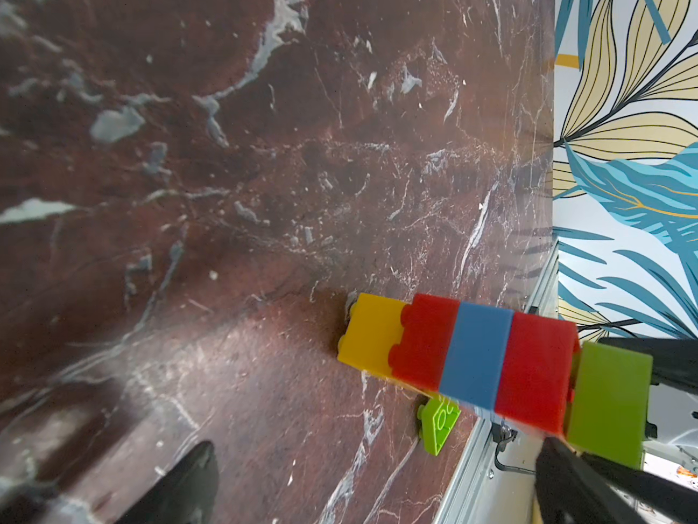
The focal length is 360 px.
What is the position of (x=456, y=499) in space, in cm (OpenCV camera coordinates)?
(9.8, 20.1, 32.7)

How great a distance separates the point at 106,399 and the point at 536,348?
4.89 inches

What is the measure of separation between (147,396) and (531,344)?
0.12 metres

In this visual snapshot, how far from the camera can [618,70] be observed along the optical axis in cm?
51.0

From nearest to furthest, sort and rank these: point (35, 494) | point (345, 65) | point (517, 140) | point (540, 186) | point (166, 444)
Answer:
1. point (35, 494)
2. point (166, 444)
3. point (345, 65)
4. point (517, 140)
5. point (540, 186)

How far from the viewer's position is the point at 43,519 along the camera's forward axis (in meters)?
0.10

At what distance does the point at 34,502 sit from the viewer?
0.09m

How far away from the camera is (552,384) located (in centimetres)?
10.5

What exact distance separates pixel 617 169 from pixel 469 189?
0.45 metres

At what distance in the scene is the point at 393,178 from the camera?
0.20 m

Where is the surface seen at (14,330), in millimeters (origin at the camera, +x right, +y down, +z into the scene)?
(-74, 14, 88)

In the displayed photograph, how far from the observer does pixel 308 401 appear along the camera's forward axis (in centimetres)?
16.5

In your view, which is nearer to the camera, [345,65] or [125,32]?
[125,32]

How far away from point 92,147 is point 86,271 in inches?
1.14

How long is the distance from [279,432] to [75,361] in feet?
0.27

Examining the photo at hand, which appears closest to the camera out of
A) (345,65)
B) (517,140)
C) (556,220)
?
(345,65)

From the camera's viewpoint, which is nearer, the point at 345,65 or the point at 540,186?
the point at 345,65

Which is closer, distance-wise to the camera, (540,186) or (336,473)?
(336,473)

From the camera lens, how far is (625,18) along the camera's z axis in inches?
18.97

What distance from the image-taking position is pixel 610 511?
0.07 meters

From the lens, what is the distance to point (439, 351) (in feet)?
0.42

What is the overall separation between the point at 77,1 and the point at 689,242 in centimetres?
76.9

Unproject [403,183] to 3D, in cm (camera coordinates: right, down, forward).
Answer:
(3.3, -4.4, 21.1)
